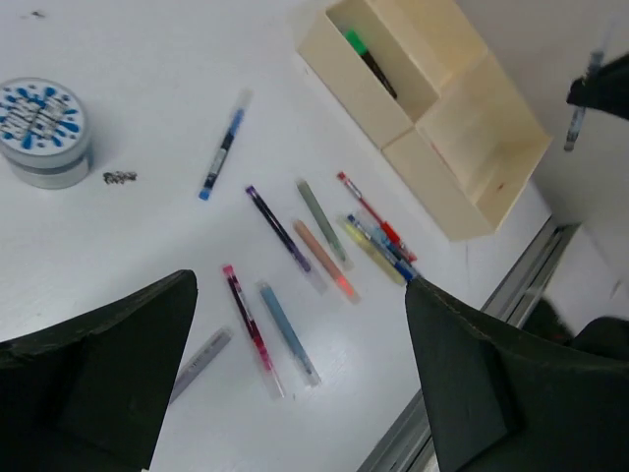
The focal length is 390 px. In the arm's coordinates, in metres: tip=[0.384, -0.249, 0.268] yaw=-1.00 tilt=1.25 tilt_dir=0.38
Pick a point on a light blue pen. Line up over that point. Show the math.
Light blue pen: at (267, 294)
Going straight down, the gripper lands at: (173, 330)
Gap right in the image: about 0.086 m
Gap up in the image: about 0.040 m
Image right, in the arm's axes = (cos(yaw), sin(yaw)) = (cos(-1.00), sin(-1.00)) = (0.540, -0.841)
Image up, in the arm's axes = (-sin(yaw), cos(yaw)) = (0.841, 0.540)
Move = gap right * image right + gap up * image up = 0.086 * (0.540, -0.841) + 0.040 * (0.841, 0.540) = (0.080, -0.051) m
New position = tip + move = (0.384, -0.249) + (0.080, -0.051) = (0.464, -0.300) m
Distance to move = sqrt(0.080^2 + (-0.051)^2) = 0.095 m
Lined up before moving (within 0.02 m)? 0.095 >= 0.02, so no
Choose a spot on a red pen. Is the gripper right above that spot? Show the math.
Red pen: at (385, 226)
Going straight down, the gripper lands at: (173, 330)
Gap right in the image: about 0.234 m
Gap up in the image: about 0.137 m
Image right, in the arm's axes = (cos(yaw), sin(yaw)) = (cos(-1.00), sin(-1.00)) = (0.540, -0.841)
Image up, in the arm's axes = (-sin(yaw), cos(yaw)) = (0.841, 0.540)
Move = gap right * image right + gap up * image up = 0.234 * (0.540, -0.841) + 0.137 * (0.841, 0.540) = (0.242, -0.123) m
New position = tip + move = (0.384, -0.249) + (0.242, -0.123) = (0.626, -0.372) m
Distance to move = sqrt(0.242^2 + (-0.123)^2) = 0.271 m
Lined up (within 0.02 m)? 0.271 >= 0.02, so no
